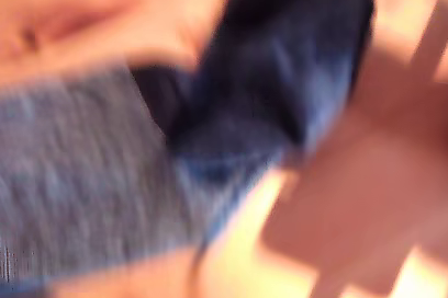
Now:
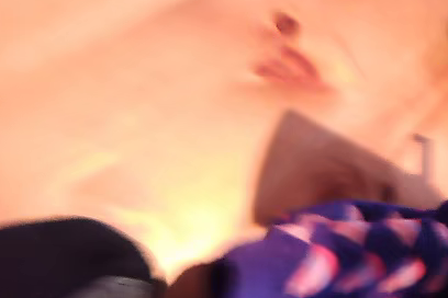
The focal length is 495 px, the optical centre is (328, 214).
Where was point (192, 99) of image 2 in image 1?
out of view
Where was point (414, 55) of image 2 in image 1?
out of view
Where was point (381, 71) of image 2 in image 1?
out of view
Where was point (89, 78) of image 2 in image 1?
out of view
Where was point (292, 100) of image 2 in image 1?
out of view
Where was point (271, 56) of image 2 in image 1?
out of view
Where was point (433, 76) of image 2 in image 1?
out of view
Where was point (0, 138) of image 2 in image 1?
out of view
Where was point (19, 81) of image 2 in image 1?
out of view
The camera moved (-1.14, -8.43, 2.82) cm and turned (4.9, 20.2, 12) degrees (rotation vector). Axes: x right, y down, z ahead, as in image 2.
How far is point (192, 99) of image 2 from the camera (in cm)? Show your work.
Same point in image 1: out of view, so can't triangulate
Depth ≈ 23.4 cm
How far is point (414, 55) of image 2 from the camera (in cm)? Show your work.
Same point in image 1: out of view, so can't triangulate
Depth ≈ 32.5 cm
